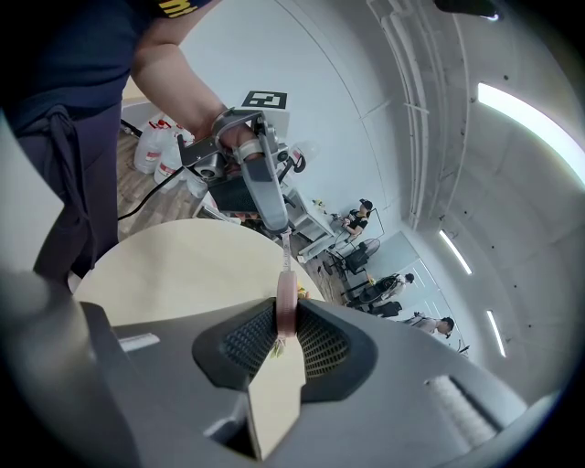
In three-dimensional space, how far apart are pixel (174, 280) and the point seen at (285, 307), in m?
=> approx. 0.324 meters
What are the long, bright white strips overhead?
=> Ceiling lights
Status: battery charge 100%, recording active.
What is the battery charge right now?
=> The battery charge is 100%.
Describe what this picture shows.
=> A wide-angle view from a gripper shows its jaws around a thin pinkish object above a round pale table, with a person holding another gripper device and people sitting in the background of a white room.
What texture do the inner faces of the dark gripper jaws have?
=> They have a grid-like texture of small raised or recessed cells.
